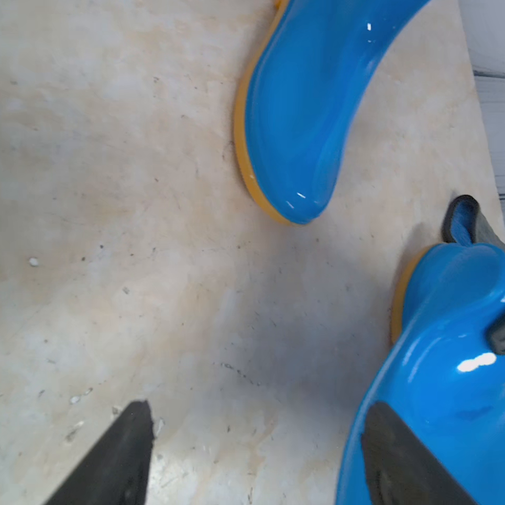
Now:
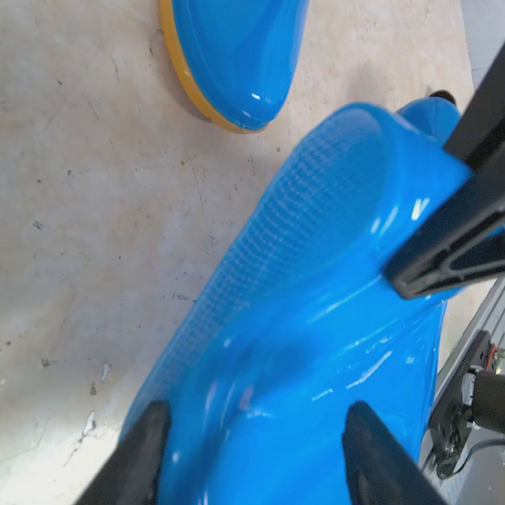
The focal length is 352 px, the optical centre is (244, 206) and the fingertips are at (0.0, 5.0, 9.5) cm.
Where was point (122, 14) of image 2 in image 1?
[205, 129]
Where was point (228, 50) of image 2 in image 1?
[285, 160]
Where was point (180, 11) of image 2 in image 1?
[251, 129]
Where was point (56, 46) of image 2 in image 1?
[158, 153]
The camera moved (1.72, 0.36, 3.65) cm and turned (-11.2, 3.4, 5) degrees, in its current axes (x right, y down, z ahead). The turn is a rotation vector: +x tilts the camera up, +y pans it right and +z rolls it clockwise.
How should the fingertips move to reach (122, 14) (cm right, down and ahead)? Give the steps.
Match in image 1: (205, 129)
Lens distortion: small
With the camera's turn undone = (205, 129) rotated by (11.2, -3.4, -5) degrees = (170, 57)
Disparity in x = 170 - 122 = 48 px
Pixels from centre = 170 - 244 = -74 px
Depth = (focal length × move right - pixels from centre × move ahead) / disparity = (352 × 1.72 - (-74) × 3.65) / 48 = (605.44 - (-270.1)) / 48 = 875.54 / 48 = 18.2 cm
Right of the camera ≈ -6.3 cm
Down from the camera ≈ -9.3 cm
From the fingertips = (right, down, depth) - fingertips = (-6.3, -9.3, 18.2) - (0.0, 5.0, 9.5) = (-6.3, -14.3, 8.7) cm
Between the fingers? no
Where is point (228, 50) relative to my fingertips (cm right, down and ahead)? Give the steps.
Match in image 1: (285, 160)
Lens distortion: small, but non-square pixels can throw off triangulation
Depth by eye ≈ 17.8 cm
Right of the camera ≈ -0.8 cm
Down from the camera ≈ -7.4 cm
From the fingertips = (right, down, depth) - fingertips = (-0.8, -7.4, 17.8) - (0.0, 5.0, 9.5) = (-0.8, -12.4, 8.3) cm
Between the fingers? no
